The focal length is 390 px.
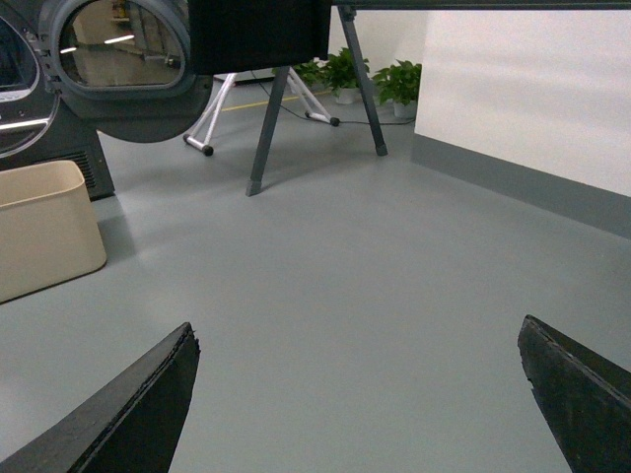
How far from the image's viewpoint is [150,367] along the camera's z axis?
0.080m

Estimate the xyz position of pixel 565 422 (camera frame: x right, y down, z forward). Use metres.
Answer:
(0.053, 0.039, 0.083)

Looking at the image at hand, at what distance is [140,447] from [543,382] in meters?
0.087

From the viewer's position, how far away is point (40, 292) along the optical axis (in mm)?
964

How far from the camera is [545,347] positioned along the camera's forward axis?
88 mm

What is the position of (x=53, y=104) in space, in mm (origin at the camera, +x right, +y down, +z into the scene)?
(-823, -428, 1219)

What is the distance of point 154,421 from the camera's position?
0.078 m

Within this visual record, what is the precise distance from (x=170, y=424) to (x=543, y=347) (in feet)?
0.279

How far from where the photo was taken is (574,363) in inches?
3.12

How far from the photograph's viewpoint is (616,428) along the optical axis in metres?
0.070

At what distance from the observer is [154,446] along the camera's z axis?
7.9 centimetres

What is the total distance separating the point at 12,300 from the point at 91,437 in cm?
113.1

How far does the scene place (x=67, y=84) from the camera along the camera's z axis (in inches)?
45.34

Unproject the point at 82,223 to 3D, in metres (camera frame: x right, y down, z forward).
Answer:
(-0.586, -0.045, 0.978)

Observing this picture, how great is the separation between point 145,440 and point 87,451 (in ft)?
0.052

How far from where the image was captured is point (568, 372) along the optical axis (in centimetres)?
8.1
